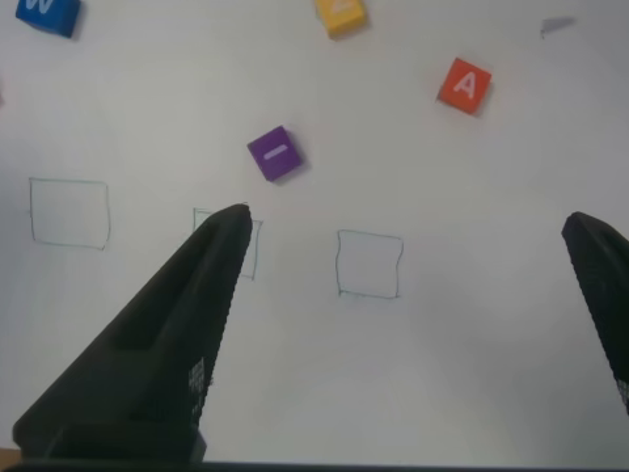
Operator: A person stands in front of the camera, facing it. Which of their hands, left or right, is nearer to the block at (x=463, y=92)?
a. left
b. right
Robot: a
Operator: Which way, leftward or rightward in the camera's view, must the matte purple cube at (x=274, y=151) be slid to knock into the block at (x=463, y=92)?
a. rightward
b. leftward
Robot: a
